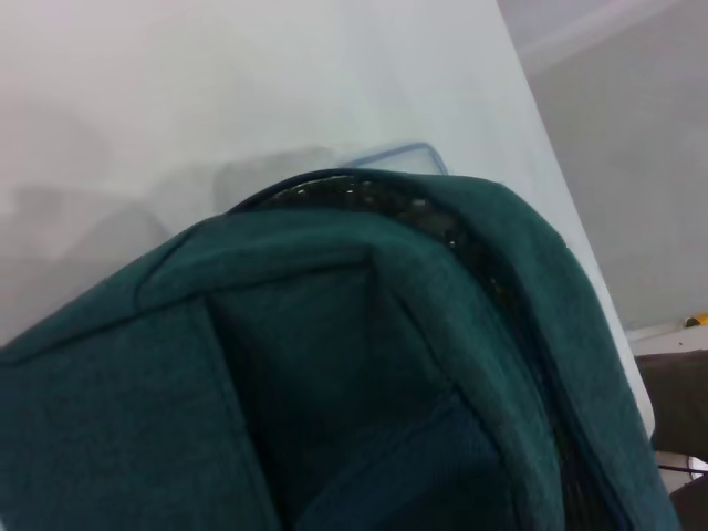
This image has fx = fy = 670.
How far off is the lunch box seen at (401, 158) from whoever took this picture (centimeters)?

51.9

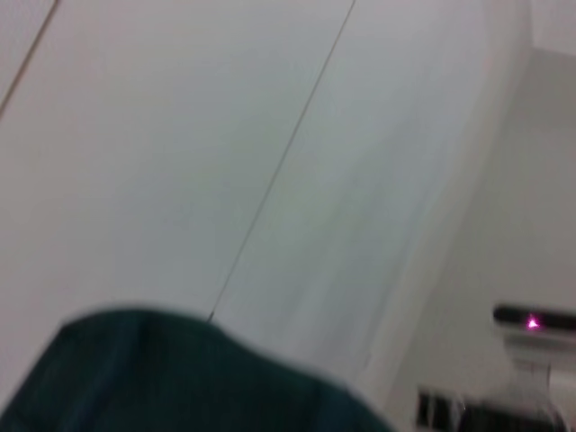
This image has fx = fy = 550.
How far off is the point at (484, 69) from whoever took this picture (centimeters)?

131.9

